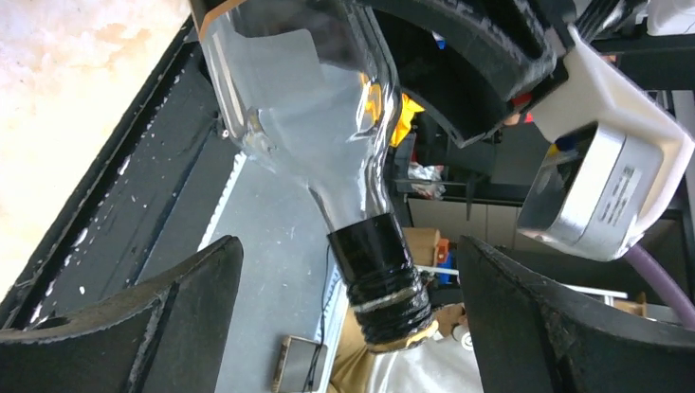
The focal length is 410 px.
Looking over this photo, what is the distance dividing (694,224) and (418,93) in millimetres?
4669

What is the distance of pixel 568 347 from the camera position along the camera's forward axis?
0.074 metres

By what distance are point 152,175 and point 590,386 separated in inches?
14.03

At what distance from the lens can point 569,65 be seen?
0.438 feet

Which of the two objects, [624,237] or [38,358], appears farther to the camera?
[624,237]

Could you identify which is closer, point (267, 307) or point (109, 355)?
point (109, 355)

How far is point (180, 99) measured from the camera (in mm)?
374

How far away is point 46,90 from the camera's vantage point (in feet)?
0.874

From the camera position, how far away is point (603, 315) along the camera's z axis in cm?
7.7

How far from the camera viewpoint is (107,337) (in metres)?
0.066

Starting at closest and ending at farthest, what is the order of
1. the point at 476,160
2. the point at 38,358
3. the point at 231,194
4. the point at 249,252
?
the point at 38,358
the point at 231,194
the point at 249,252
the point at 476,160

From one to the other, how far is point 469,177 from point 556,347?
157.11 inches

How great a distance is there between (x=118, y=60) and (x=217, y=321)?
0.906ft

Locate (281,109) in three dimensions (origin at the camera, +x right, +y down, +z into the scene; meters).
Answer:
(-0.024, -0.032, 0.147)

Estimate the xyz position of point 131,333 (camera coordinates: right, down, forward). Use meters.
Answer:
(-0.039, 0.024, 0.073)

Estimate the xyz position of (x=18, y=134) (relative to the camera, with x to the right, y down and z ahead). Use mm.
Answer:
(-206, -39, 253)

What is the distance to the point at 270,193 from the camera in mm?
530

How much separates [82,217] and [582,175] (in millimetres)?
318

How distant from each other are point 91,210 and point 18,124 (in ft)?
0.253

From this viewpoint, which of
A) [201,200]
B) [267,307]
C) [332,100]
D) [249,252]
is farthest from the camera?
[267,307]

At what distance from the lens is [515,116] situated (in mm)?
173

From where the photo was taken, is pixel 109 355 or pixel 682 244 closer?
pixel 109 355

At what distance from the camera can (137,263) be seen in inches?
13.56
